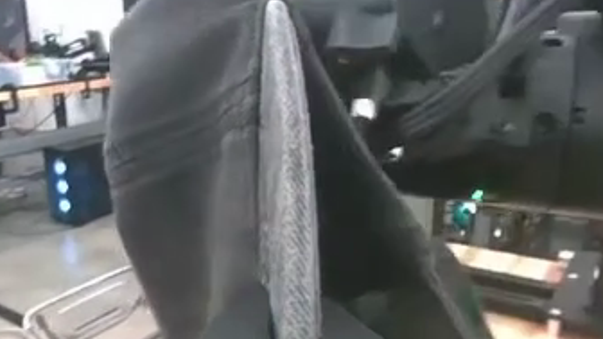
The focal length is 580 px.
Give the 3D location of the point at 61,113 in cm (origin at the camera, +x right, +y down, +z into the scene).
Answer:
(-157.4, -36.7, 368.2)

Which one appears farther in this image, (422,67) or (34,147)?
(34,147)

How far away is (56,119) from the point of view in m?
3.672

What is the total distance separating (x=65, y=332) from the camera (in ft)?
1.481

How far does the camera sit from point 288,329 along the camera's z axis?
8.1 cm

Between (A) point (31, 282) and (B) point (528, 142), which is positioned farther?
(A) point (31, 282)

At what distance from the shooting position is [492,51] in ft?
0.544

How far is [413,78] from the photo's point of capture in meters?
0.149

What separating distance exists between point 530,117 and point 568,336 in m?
0.526

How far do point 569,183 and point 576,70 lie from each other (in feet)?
0.108

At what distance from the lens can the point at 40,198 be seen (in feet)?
12.257

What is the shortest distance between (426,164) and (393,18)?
2.38 inches

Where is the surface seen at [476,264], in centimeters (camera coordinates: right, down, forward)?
(22.3, 12.4, 77.7)

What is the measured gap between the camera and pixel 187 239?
0.136 meters

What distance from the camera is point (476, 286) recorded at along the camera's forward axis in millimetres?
710

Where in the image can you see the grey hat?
(289, 269)

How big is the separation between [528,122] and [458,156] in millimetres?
21

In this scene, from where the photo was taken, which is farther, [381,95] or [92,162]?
[92,162]
